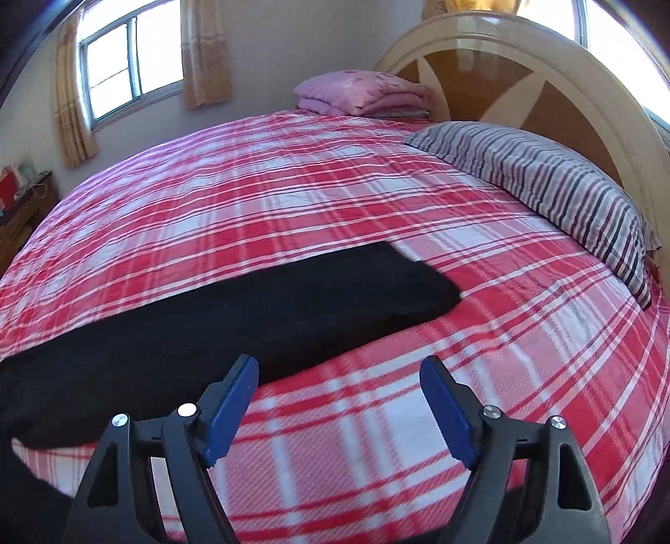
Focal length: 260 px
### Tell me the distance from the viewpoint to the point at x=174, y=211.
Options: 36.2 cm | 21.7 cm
36.2 cm

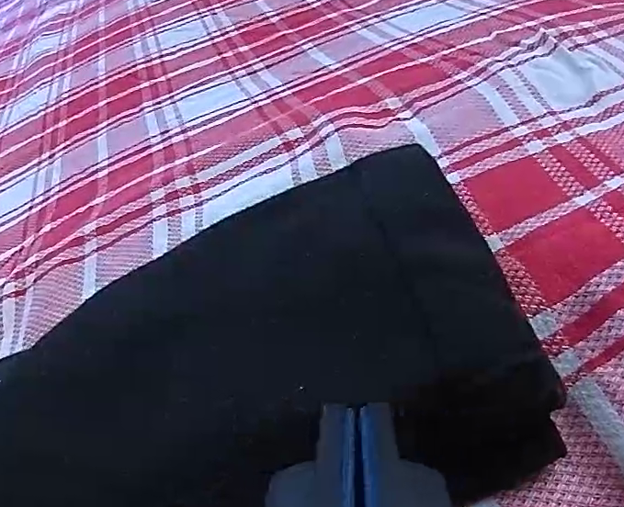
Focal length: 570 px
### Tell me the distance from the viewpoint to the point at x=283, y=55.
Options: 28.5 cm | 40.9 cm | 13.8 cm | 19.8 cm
40.9 cm

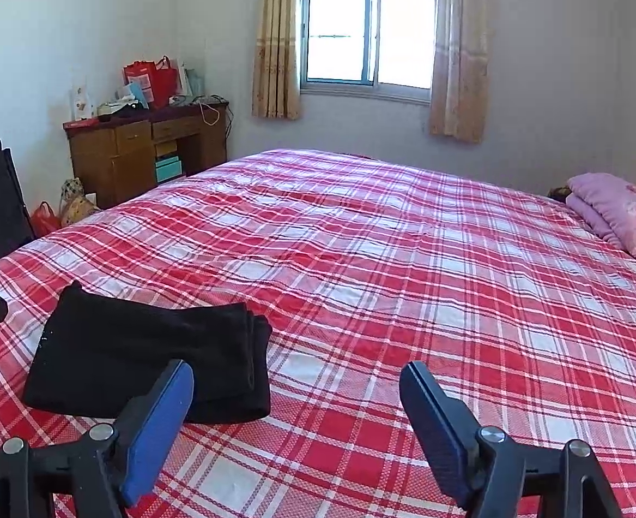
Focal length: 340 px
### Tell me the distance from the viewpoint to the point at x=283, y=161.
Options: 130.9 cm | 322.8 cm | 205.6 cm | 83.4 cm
130.9 cm

